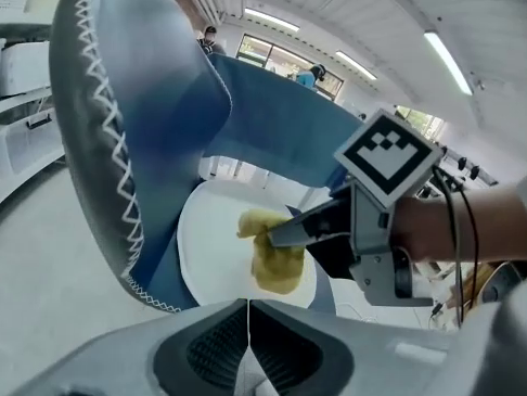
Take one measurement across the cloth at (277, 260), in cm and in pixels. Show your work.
Real size ≈ 12.0 cm
Edges: (258, 208), (290, 293)
Size in the image = √((290 - 258)² + (293 - 208)²) = 91 px
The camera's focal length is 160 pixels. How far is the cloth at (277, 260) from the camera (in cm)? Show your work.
Depth = focal length · real size / size in the image = 160 · 12.0 / 91 = 21.1 cm
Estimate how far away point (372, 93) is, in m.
3.876
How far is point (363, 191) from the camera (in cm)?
11.0
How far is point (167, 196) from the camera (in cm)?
25.8
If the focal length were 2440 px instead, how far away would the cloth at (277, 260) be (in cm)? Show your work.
Depth = focal length · real size / size in the image = 2440 · 12.0 / 91 = 321.8 cm
